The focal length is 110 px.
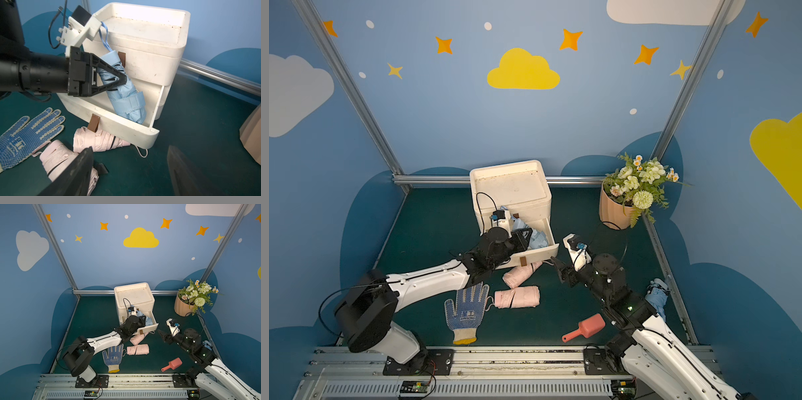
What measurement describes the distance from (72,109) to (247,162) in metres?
0.515

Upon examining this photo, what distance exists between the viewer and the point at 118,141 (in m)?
0.324

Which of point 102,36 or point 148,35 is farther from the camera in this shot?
point 148,35

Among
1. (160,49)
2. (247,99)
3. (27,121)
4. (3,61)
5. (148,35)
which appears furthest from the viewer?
(247,99)

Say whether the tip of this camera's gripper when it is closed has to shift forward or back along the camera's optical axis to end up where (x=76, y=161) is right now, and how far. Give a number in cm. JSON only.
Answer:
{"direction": "back", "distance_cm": 2.4}

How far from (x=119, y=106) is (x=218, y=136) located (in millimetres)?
349

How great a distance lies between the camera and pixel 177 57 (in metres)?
0.239

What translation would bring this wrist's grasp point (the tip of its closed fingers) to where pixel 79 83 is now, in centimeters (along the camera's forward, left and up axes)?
(7.4, 8.0, 6.8)

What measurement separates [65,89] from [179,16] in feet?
1.199

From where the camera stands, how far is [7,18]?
0.118 metres

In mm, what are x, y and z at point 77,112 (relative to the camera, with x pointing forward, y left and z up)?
(297, 145, -35)

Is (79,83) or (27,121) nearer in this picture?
(79,83)

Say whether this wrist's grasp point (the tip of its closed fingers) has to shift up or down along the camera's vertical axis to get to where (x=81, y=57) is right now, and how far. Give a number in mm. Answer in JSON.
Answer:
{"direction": "up", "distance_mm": 108}

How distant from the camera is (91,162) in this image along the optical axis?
3.79 inches

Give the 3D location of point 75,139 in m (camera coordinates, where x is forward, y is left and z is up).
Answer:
(0.305, 0.154, -0.107)

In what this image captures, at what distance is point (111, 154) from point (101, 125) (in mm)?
104

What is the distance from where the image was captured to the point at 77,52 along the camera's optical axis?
0.172 meters

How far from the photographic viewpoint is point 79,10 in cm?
19.3

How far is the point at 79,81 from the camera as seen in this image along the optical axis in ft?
0.562

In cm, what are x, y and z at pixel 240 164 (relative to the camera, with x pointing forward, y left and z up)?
(32.3, -30.7, -17.4)

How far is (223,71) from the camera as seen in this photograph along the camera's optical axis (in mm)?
469

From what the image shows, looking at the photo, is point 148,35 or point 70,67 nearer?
point 70,67

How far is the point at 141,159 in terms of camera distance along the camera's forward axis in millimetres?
321

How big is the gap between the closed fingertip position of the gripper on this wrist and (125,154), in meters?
0.254

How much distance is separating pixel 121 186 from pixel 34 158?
25.7cm

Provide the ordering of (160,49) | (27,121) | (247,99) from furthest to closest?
1. (247,99)
2. (27,121)
3. (160,49)

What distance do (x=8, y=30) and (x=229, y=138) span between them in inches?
22.38
